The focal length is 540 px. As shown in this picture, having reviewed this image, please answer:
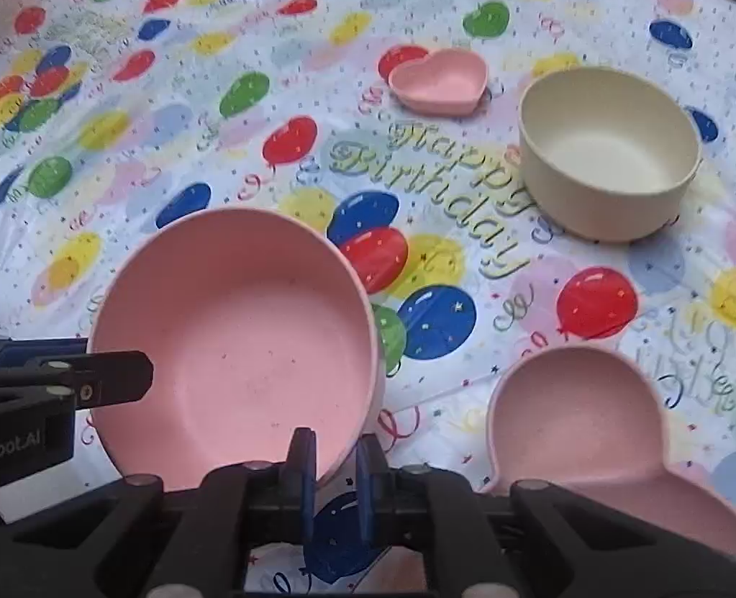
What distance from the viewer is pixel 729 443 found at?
22.0cm

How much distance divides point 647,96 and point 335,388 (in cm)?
26.1

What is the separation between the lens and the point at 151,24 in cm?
51.2

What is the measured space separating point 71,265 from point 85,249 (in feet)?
0.06

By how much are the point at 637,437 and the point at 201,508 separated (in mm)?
172

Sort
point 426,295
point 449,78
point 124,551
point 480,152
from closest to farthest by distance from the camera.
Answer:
point 124,551
point 426,295
point 480,152
point 449,78

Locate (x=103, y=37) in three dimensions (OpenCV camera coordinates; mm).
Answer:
(-301, -309, 515)

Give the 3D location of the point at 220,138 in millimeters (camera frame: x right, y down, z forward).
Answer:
(-114, -127, 396)

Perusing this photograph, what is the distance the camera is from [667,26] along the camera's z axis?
393 millimetres

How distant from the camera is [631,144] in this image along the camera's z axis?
314mm

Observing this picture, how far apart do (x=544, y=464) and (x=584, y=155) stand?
218 millimetres

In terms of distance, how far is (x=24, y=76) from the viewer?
1.650ft

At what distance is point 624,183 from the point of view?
310mm

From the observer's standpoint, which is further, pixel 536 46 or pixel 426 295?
pixel 536 46

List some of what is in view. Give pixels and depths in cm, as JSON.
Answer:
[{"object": "pink heart dish", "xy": [440, 82], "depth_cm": 38.0}, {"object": "cream bowl", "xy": [609, 161], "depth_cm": 32.0}, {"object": "pink mouse-eared plate", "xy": [584, 427], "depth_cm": 19.9}]

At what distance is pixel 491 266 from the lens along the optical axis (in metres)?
0.30

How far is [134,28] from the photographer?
51.3 centimetres

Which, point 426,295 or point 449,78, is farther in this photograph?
point 449,78
